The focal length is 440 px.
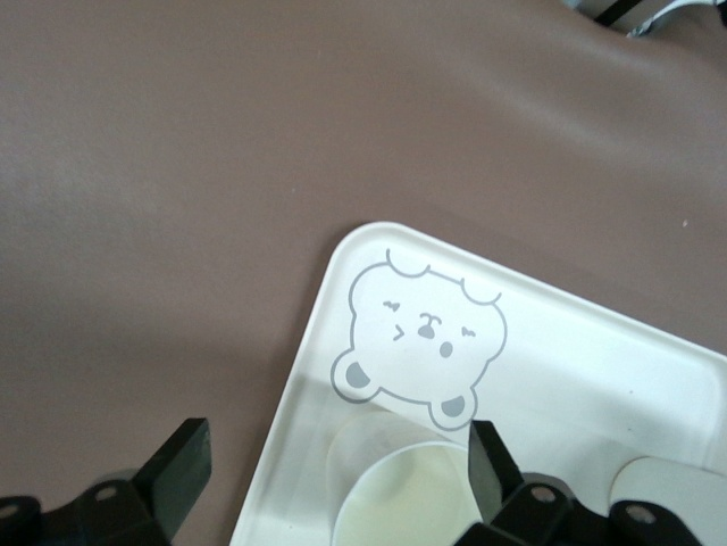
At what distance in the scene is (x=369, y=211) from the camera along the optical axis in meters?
0.258

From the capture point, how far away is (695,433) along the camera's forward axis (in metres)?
0.301

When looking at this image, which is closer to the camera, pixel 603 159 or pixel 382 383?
pixel 382 383

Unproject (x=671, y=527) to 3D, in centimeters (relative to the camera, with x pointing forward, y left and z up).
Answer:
(9.2, -6.4, -5.2)

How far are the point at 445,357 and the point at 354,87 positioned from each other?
0.168 meters

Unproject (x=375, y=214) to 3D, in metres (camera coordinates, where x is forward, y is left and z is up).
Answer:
(0.258, -0.005, 0.037)

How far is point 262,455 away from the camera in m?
0.232

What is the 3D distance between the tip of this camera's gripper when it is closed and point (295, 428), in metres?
0.085

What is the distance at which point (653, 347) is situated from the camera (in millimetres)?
294

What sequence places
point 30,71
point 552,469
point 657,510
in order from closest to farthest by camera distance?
point 657,510, point 30,71, point 552,469

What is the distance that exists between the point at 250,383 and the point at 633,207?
0.898 feet

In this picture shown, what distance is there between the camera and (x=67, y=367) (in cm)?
22.1

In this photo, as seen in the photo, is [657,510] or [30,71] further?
[30,71]

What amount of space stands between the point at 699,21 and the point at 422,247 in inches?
10.52

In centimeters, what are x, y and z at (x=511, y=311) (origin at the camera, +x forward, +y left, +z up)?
(27.2, -8.9, -2.0)

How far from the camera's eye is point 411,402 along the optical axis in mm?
257

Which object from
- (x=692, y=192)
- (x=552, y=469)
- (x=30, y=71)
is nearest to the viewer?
(x=30, y=71)

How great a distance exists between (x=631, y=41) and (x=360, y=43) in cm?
18.9

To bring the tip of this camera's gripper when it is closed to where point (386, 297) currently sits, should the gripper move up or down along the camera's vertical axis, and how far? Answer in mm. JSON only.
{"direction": "up", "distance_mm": 51}

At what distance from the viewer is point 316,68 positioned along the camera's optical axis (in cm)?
25.3

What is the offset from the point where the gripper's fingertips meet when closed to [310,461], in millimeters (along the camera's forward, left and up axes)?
(78, 21, -39)

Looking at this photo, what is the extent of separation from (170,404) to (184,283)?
64 millimetres

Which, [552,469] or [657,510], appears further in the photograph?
[552,469]

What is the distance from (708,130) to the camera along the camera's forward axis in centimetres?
31.5

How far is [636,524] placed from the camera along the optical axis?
9.2 centimetres

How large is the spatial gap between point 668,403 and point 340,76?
302mm

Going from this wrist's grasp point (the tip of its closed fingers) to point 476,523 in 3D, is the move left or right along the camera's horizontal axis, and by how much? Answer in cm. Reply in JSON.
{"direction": "right", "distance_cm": 3.2}
